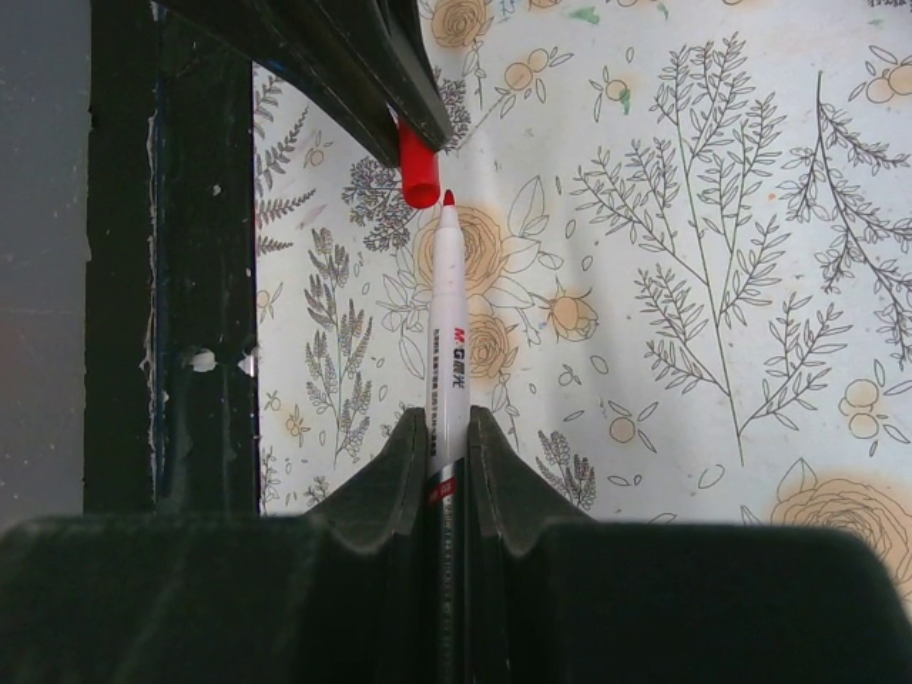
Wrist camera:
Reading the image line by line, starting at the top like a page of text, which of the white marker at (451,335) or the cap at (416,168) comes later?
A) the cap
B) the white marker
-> B
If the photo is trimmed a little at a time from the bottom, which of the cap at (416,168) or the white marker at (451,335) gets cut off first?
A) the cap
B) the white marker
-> B
